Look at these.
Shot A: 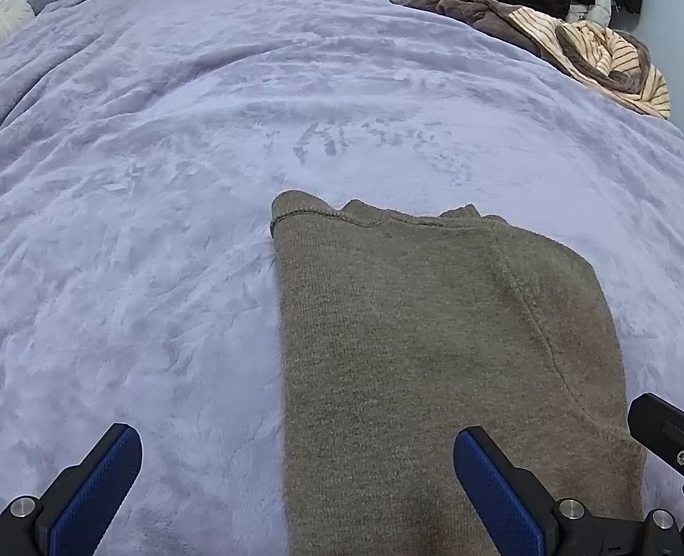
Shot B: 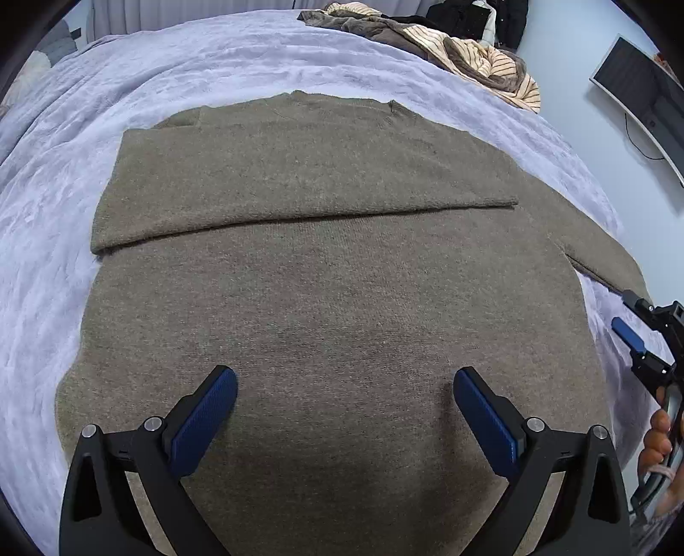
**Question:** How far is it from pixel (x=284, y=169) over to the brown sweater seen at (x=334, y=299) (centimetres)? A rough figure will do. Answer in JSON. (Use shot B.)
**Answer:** {"answer_cm": 11}

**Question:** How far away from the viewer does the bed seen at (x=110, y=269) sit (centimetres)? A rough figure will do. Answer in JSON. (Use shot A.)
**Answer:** {"answer_cm": 27}

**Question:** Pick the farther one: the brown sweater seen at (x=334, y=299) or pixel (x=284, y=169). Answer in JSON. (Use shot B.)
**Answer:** {"answer": "pixel (x=284, y=169)"}

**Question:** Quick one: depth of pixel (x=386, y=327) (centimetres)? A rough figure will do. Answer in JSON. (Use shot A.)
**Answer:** {"answer_cm": 20}

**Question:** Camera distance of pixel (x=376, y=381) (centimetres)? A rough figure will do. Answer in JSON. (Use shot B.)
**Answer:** {"answer_cm": 12}

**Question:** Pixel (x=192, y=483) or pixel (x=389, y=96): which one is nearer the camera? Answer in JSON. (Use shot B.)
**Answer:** {"answer": "pixel (x=192, y=483)"}

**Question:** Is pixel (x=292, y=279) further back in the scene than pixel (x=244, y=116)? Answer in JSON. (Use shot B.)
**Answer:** {"answer": false}

